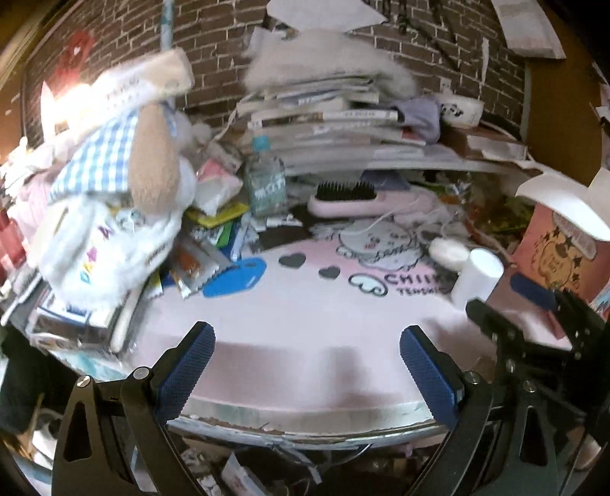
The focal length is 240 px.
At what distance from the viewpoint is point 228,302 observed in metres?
0.208

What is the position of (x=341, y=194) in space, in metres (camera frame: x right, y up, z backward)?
(0.049, 0.087, -0.302)

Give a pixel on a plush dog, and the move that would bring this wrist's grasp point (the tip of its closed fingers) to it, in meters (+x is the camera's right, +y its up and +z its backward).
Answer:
(126, 179), offset (-0.155, 0.105, -0.021)

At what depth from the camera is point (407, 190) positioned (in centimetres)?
33.0

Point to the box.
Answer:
(564, 260)

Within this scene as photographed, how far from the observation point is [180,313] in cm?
19.6

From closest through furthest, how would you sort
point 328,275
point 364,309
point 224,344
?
1. point 224,344
2. point 364,309
3. point 328,275

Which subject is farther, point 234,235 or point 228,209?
point 228,209

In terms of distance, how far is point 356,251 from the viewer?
0.265 m

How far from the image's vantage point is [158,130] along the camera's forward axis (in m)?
0.153

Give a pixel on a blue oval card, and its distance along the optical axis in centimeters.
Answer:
[236,279], 22.8 centimeters

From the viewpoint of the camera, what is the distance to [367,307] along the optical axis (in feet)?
0.667

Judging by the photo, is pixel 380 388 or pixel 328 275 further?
pixel 328 275

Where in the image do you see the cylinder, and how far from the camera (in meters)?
[479, 275], 0.165 meters

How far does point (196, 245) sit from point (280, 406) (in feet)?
0.636

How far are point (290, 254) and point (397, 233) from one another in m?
0.145

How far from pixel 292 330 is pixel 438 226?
0.855 feet

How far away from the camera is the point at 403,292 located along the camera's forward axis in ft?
0.705

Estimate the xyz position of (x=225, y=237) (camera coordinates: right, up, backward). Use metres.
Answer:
(-0.096, 0.028, -0.272)

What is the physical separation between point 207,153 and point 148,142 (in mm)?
125

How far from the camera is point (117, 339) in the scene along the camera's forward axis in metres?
0.142
